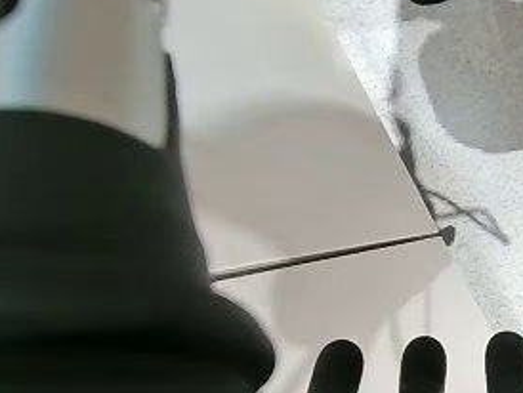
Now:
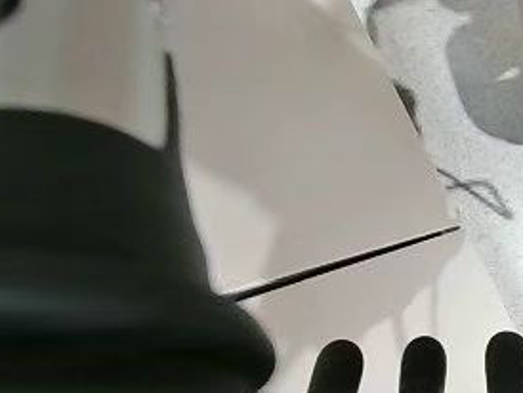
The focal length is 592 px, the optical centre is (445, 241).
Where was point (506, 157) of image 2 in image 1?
[484, 166]
